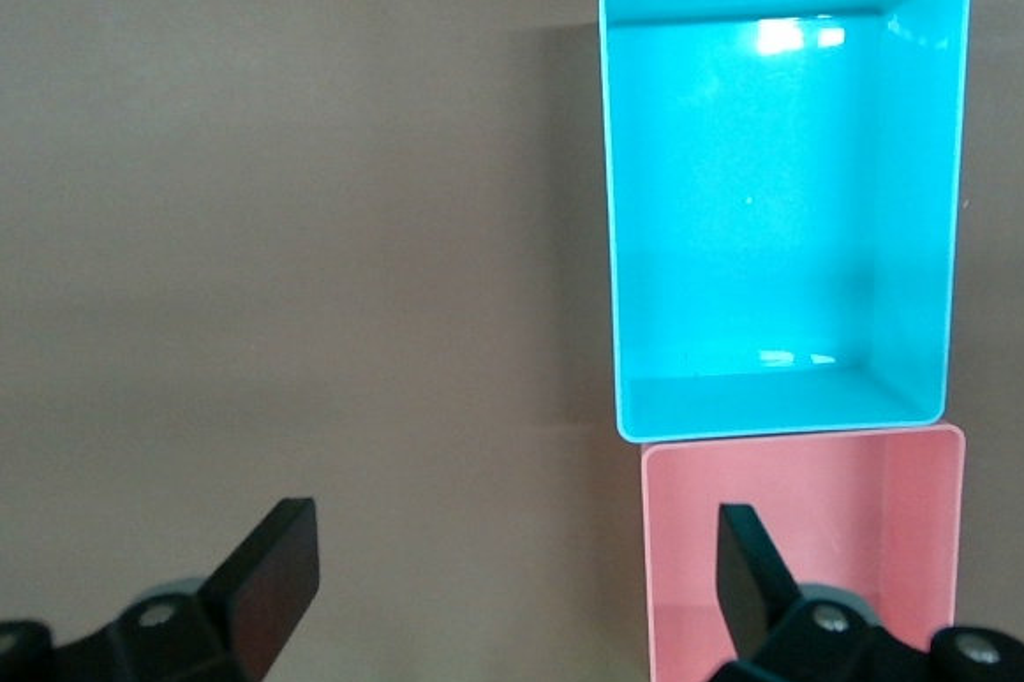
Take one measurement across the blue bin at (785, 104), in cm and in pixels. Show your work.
Physical span ≈ 25.1 cm
Edge pixels: (610, 210), (955, 194)
Apparent span = √((955 − 610)² + (210 − 194)²) = 345 px
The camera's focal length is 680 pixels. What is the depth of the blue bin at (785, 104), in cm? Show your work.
Distance from the camera = focal length × physical span / apparent span = 680 × 25.1 / 345 = 49.5 cm
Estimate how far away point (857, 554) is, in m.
0.62
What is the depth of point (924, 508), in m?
0.56
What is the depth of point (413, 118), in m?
0.55
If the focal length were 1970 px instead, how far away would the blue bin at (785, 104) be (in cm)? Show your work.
Distance from the camera = focal length × physical span / apparent span = 1970 × 25.1 / 345 = 143.3 cm
